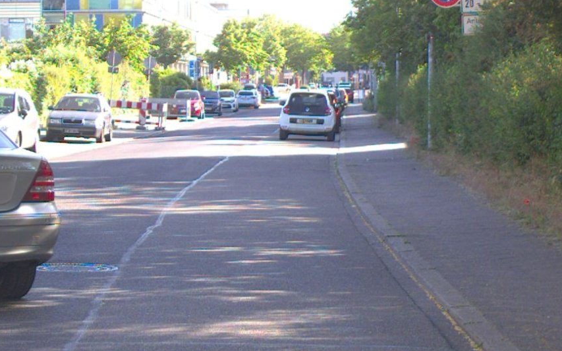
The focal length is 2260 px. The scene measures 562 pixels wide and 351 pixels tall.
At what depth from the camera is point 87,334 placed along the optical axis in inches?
513

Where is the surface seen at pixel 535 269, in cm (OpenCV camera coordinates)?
(190, 69, 1692)

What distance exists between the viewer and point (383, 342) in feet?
41.9

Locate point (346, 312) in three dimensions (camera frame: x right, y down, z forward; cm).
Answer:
(41, 86, 1439)

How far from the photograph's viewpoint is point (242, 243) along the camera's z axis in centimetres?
1981

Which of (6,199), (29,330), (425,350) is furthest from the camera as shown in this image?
(6,199)

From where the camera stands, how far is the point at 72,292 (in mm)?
15292

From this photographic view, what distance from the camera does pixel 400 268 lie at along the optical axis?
17.6 metres

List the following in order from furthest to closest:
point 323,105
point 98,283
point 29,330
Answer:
point 323,105
point 98,283
point 29,330

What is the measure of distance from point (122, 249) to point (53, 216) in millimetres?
4596

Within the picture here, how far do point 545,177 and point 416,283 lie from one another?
9779 millimetres

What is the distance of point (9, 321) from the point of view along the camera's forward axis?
13.6 meters

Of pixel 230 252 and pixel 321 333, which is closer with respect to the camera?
pixel 321 333

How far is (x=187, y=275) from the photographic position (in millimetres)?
16600

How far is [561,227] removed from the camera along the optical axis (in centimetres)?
2138

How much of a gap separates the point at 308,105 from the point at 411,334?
5476 cm

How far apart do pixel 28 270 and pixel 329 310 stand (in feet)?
7.40

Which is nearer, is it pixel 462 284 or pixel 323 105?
pixel 462 284

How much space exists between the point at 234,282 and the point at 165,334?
3179 millimetres

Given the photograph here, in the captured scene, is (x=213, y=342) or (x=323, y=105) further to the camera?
(x=323, y=105)

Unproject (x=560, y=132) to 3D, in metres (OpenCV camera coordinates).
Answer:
(3.22, -0.49, 26.14)

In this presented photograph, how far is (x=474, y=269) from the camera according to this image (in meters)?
17.1

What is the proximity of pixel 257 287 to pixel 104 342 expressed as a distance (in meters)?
3.46
